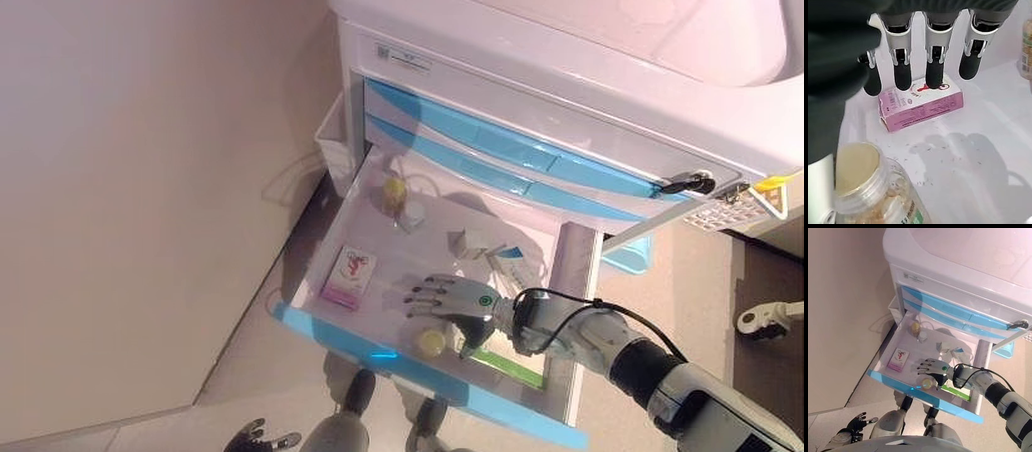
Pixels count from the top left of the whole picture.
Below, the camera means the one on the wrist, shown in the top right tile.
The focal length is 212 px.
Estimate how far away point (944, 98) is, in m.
0.27
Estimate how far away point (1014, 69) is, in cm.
31.9
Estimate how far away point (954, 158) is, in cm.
22.4
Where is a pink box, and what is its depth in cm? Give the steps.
Location: (920, 105)
Edge pixels: (880, 114), (957, 86)
Apparent size = sqrt((957 - 880)^2 + (114 - 86)^2) = 82 px
Actual size ≈ 10.6 cm
Depth = focal length * actual size / apparent size = 212 * 10.6 / 82 = 27.4 cm
